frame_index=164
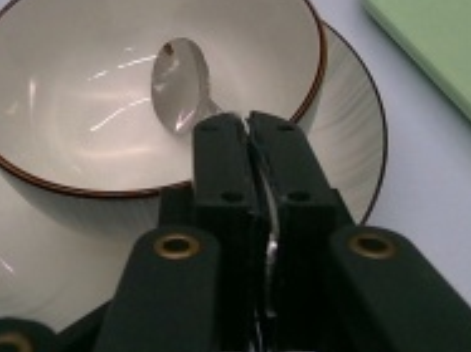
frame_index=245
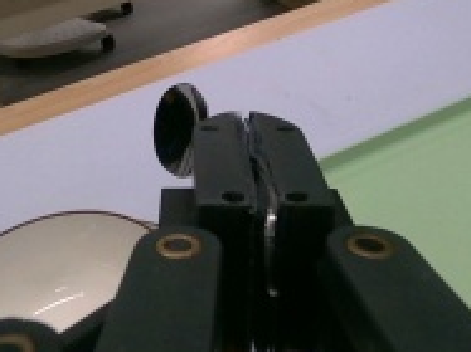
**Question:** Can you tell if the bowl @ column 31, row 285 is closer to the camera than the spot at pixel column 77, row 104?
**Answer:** yes

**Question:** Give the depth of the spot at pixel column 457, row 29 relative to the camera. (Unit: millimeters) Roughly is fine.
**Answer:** 529 millimeters

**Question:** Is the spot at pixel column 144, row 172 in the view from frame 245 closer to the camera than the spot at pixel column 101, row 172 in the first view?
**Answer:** no

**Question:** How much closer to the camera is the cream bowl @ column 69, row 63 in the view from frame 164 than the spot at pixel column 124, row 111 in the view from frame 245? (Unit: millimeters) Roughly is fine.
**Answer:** 269 millimeters

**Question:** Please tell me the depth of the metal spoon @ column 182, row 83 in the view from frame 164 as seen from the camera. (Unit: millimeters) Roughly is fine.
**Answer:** 201 millimeters

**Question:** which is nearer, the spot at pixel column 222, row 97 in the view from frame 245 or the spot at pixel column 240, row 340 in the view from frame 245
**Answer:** the spot at pixel column 240, row 340 in the view from frame 245

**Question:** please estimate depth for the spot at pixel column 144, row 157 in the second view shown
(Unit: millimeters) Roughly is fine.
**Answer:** 420 millimeters

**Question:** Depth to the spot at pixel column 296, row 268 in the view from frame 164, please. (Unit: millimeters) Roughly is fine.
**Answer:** 84 millimeters

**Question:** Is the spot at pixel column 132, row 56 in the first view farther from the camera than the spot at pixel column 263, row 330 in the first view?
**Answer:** yes

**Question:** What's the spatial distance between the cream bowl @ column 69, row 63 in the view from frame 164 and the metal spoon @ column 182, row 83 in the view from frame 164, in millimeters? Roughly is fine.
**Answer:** 46 millimeters

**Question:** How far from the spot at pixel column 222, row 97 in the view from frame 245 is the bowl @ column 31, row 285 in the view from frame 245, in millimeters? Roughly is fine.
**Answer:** 260 millimeters

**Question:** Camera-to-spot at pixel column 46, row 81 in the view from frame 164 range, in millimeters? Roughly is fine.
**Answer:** 199 millimeters

